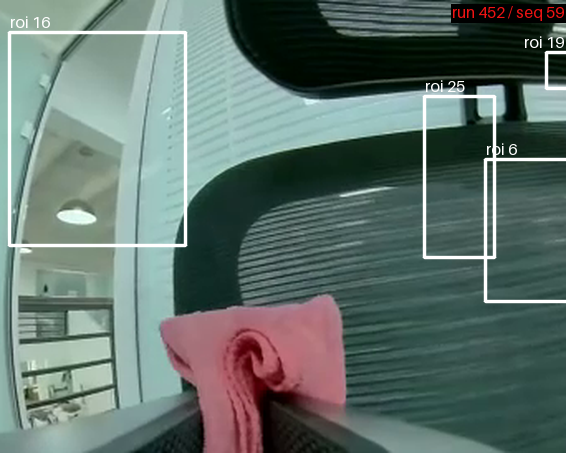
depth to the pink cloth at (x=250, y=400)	0.084 m
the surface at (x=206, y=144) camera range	0.334 m
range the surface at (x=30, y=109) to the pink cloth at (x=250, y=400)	1.551 m
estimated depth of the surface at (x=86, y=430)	0.043 m
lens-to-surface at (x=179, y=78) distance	0.407 m
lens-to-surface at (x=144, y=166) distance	0.371 m
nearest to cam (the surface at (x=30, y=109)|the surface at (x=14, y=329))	The surface at (x=14, y=329)
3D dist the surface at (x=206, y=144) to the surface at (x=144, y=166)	0.124 m
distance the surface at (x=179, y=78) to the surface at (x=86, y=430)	0.509 m
